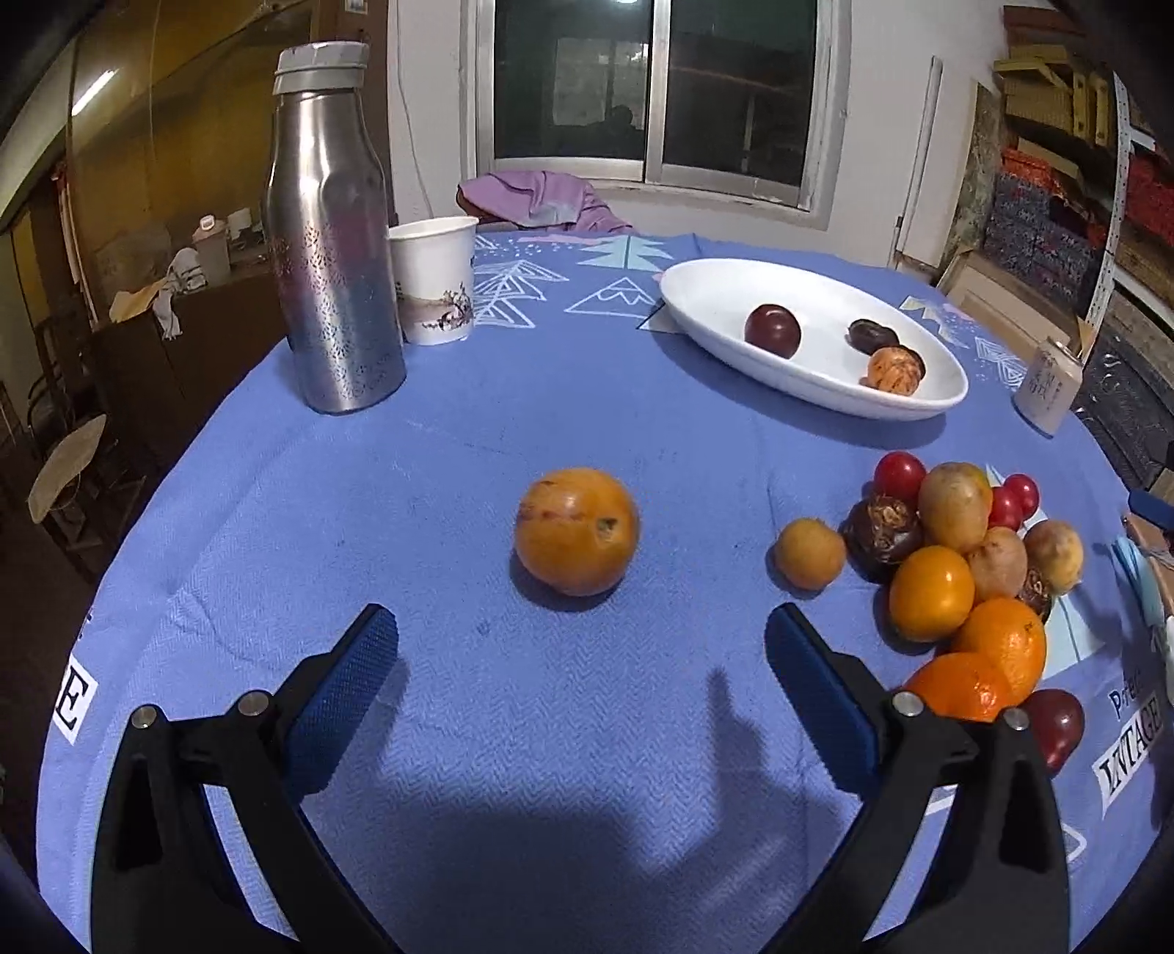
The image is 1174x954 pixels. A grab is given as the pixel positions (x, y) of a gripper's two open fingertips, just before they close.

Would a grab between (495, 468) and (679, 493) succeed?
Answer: No

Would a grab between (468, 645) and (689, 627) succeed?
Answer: No

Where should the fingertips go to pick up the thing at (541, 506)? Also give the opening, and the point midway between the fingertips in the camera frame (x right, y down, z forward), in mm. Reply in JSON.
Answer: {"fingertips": [[488, 554], [654, 560]], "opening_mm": 60, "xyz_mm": [-3, 26, 159]}

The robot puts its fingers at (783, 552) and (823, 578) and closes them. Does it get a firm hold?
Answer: No

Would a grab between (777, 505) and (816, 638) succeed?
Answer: Yes

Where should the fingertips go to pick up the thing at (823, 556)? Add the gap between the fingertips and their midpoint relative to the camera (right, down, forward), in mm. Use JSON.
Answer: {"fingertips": [[753, 531], [853, 600]], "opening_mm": 52, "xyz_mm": [90, 33, 165]}

